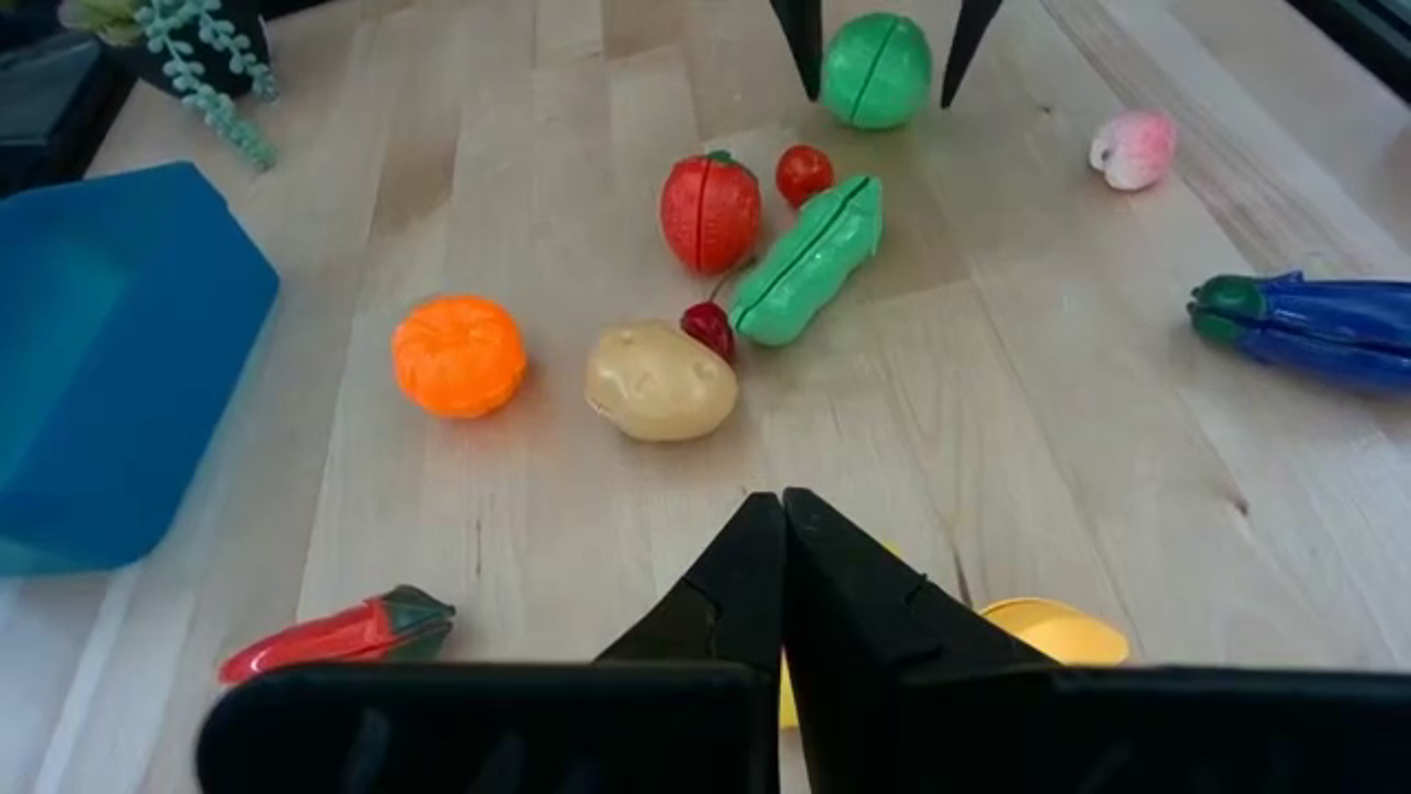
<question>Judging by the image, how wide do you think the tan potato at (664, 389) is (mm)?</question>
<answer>That'd be about 53 mm.</answer>
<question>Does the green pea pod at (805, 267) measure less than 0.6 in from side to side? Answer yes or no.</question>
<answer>no</answer>
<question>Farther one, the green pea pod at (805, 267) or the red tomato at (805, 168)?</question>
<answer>The red tomato, by depth.</answer>
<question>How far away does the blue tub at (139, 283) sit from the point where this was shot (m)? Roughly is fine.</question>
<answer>0.30 m.</answer>
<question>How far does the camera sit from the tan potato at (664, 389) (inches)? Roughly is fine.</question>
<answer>It's about 10 in away.</answer>
